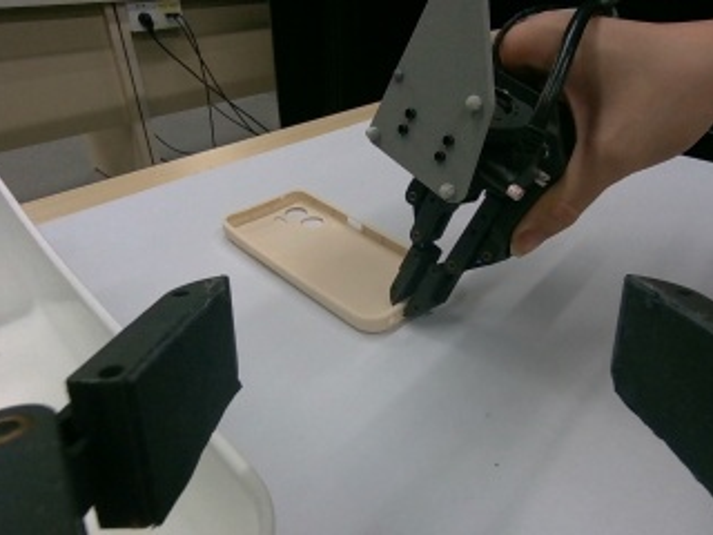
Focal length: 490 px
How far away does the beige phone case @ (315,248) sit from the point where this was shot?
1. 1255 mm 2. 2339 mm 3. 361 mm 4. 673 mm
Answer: 3. 361 mm
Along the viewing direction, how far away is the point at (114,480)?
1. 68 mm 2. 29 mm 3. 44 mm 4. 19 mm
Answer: 1. 68 mm
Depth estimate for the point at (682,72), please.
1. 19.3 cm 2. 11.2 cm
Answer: 1. 19.3 cm
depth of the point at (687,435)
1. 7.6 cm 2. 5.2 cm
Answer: 1. 7.6 cm
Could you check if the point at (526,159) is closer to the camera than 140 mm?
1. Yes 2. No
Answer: 2. No
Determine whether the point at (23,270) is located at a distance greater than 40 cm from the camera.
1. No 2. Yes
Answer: 1. No
